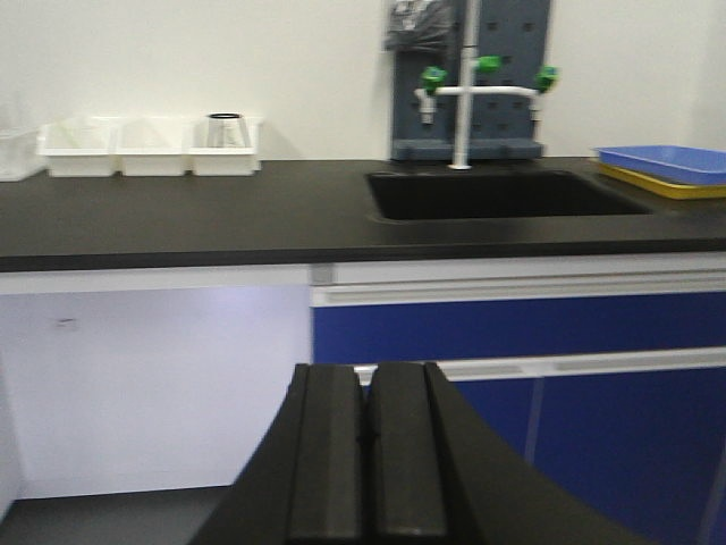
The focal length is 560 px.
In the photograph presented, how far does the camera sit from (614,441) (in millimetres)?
1018

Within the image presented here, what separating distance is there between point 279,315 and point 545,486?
1209 mm

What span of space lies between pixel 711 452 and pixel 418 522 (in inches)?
47.70

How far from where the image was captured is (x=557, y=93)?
1.523m

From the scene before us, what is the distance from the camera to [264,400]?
4.374ft

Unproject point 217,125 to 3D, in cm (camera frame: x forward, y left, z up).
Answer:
(132.8, 34.0, 30.2)

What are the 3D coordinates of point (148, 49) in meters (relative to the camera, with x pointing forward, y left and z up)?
(1.399, 0.527, 0.505)

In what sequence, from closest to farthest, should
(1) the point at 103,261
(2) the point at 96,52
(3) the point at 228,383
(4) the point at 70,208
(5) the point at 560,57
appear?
(1) the point at 103,261 < (4) the point at 70,208 < (3) the point at 228,383 < (2) the point at 96,52 < (5) the point at 560,57

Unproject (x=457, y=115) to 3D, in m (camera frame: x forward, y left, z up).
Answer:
(1.493, -0.254, 0.368)

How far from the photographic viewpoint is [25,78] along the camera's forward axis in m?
1.398

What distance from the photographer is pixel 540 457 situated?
101.5 centimetres

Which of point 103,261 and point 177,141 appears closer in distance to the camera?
point 103,261

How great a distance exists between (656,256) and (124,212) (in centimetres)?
89.2

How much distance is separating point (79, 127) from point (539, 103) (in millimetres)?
1091

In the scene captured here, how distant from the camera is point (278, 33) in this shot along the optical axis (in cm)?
141.2

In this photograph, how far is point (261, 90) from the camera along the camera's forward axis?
145.7cm

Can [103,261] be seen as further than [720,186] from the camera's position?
No

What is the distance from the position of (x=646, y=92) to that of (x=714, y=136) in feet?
0.707

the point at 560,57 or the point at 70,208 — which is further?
the point at 560,57

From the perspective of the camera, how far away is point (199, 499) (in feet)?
4.399

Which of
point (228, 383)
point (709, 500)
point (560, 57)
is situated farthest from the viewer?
point (560, 57)

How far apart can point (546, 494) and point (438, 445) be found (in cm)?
2.1

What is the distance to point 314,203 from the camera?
106.2 cm
